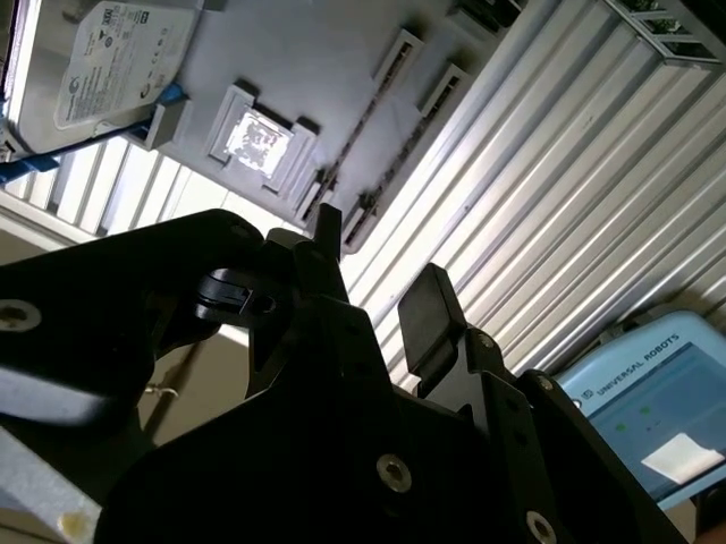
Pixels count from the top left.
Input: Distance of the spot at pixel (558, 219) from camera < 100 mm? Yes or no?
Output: no
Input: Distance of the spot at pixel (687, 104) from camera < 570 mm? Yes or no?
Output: yes
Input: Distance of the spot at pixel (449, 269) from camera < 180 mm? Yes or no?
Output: no
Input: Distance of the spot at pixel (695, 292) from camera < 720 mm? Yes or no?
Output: yes
